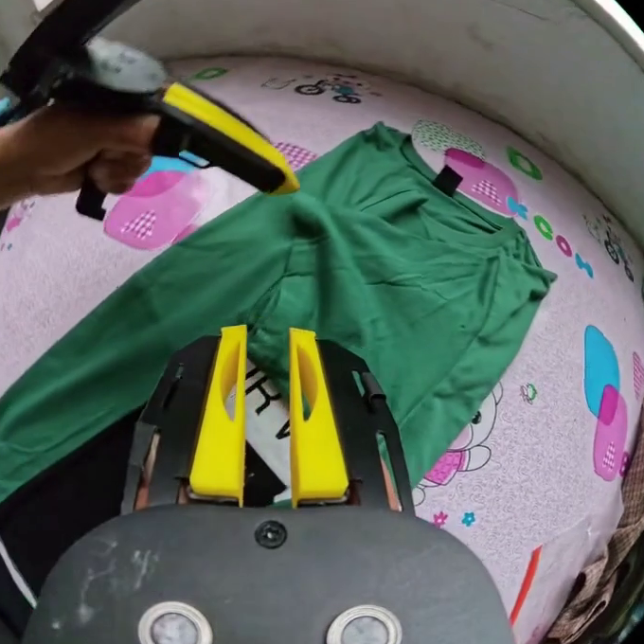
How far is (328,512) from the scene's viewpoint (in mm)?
48

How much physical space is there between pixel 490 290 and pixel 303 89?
0.49 metres

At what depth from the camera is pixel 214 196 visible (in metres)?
0.29

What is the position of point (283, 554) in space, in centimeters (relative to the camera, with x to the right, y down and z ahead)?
(-0.5, 4.4, 3.9)

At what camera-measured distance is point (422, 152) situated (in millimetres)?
365

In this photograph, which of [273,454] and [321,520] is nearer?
[321,520]

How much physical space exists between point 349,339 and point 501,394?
0.599 ft

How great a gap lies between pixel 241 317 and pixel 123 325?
12.4 cm

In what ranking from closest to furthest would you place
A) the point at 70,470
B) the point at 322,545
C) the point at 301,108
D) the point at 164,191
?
1. the point at 322,545
2. the point at 70,470
3. the point at 164,191
4. the point at 301,108

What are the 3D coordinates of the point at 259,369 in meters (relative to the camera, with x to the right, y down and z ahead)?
(-0.052, 0.041, 0.220)

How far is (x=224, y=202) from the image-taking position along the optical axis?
29.2 cm

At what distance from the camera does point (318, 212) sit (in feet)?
0.89

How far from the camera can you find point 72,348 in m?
0.20

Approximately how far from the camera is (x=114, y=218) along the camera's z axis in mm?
274

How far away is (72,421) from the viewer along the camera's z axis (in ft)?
0.59

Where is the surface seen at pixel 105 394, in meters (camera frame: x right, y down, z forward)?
(-0.205, 0.071, 0.192)

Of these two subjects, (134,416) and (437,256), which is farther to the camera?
(437,256)

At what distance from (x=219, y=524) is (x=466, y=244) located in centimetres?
35.8

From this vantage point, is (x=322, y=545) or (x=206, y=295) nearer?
(x=322, y=545)

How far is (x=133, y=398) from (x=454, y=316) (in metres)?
0.33

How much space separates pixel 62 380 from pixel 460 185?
0.58 metres

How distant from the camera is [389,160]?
34.3cm

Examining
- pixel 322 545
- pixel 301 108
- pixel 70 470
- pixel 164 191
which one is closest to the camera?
pixel 322 545
